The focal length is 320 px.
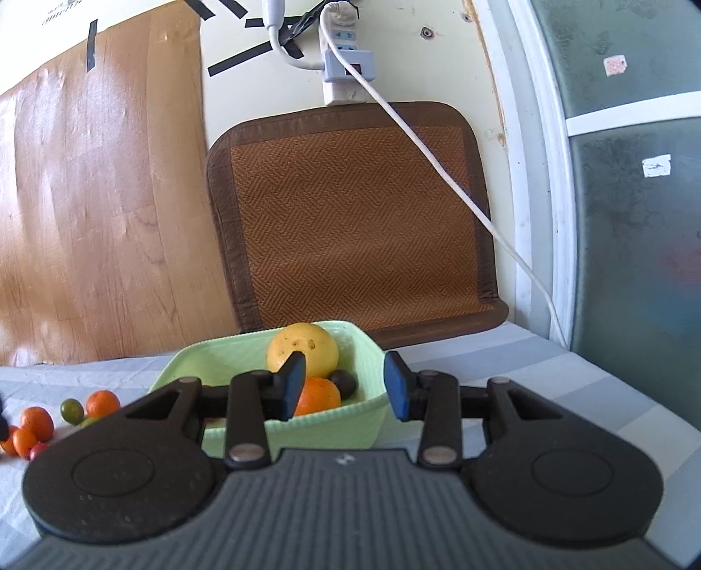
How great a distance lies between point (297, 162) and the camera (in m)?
0.39

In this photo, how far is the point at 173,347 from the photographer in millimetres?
449

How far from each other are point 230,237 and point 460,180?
1.071 feet

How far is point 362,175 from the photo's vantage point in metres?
0.41

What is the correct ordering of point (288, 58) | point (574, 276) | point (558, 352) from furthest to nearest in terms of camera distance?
point (574, 276), point (288, 58), point (558, 352)

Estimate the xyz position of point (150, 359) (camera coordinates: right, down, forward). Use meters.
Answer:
(-0.290, 0.119, 0.425)

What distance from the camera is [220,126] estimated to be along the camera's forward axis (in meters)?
0.40

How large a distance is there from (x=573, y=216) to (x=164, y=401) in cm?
44.5

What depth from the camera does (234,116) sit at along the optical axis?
39.5 centimetres

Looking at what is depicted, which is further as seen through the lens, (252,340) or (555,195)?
(555,195)

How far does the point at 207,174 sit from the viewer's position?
38.1 centimetres

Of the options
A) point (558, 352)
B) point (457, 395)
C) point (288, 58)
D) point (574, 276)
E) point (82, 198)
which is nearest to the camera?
point (457, 395)

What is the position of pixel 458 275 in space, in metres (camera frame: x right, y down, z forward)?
(0.170, -0.009, 0.456)

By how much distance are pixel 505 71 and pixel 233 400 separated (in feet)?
1.76

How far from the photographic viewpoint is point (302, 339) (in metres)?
0.27

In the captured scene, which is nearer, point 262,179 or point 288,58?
point 288,58

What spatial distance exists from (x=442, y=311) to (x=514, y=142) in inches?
11.17

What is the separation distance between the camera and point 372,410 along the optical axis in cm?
17.2

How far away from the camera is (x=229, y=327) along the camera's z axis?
45.0 cm

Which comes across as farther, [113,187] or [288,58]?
[113,187]

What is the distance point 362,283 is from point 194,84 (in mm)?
381

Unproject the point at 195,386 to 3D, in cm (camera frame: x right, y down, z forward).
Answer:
(-4.2, 3.0, 8.4)

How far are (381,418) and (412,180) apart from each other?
330 millimetres
